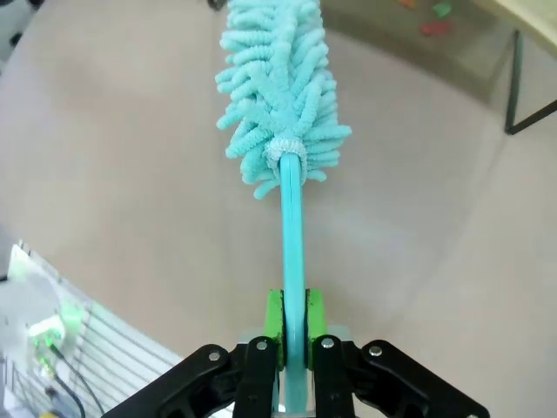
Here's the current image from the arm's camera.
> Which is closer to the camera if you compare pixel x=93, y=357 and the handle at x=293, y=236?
The handle at x=293, y=236 is closer to the camera.
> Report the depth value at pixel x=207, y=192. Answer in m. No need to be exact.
The depth is 0.33 metres.
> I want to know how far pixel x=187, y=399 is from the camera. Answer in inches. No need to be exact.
Approximately 3 inches.
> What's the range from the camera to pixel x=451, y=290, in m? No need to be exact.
Depth: 0.30 metres.
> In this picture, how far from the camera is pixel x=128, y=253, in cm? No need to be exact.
Pixel x=128, y=253 sits about 34 centimetres away.
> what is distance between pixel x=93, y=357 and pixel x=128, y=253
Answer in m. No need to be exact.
Straight line: 0.31 metres.
